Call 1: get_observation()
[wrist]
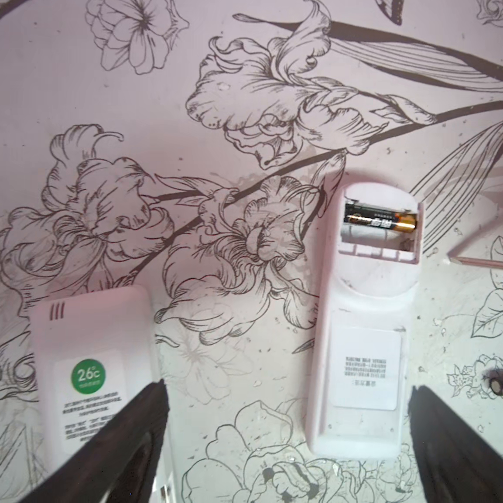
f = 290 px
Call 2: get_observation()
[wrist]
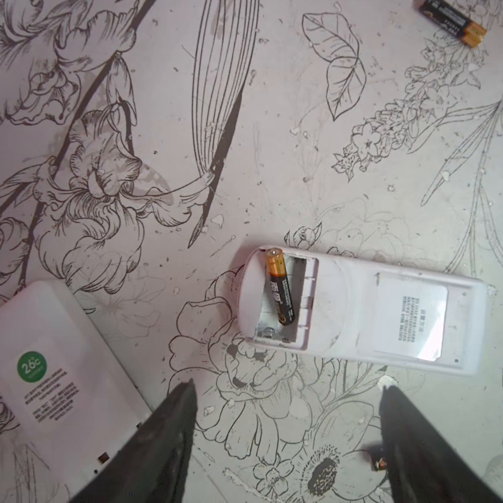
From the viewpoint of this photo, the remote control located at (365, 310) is 17.2cm away.
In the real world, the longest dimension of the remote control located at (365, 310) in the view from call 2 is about 14.8cm.
